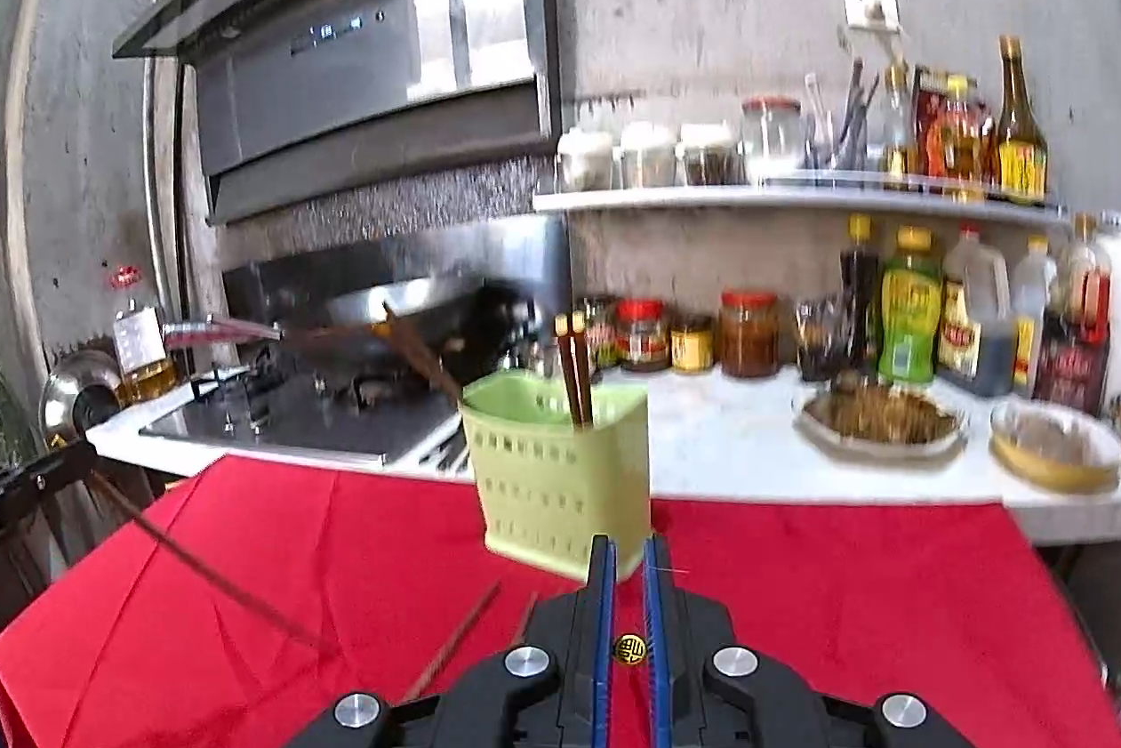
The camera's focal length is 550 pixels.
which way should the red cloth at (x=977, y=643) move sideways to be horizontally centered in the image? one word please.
left
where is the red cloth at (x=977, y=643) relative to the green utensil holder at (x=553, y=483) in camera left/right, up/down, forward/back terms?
30.3 cm right / 11.2 cm down / 9.4 cm back
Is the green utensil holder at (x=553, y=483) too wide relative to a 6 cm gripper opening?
yep
